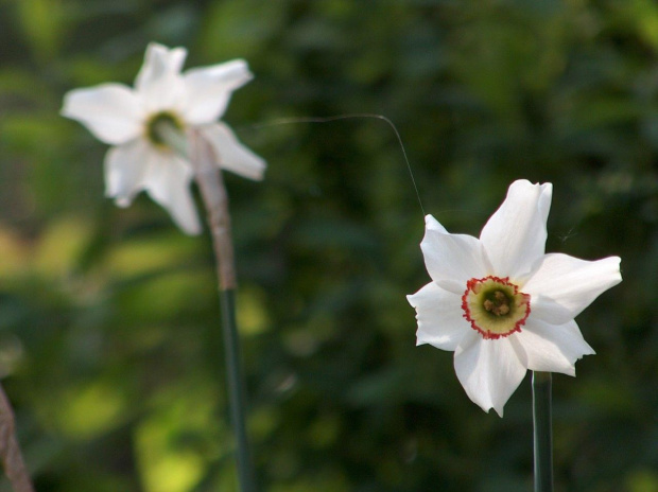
Actual length of the white petal at column 572, row 280, please. Report lengths in centimeters. Leave out the unit.
=> 2.6
How wide is the white flower at column 507, row 297 from the gripper's point of view (centimeters)? Leave out the unit.
=> 6.0
What's the minimum gripper opening that fits around the white petal at column 572, row 280 (centimeters)? Leave out the unit.
=> 1.6
what is distance of the yellow-green flower center at column 495, row 306 to the camera
Report lengths in centimeters. Leave out the unit.
=> 33.3
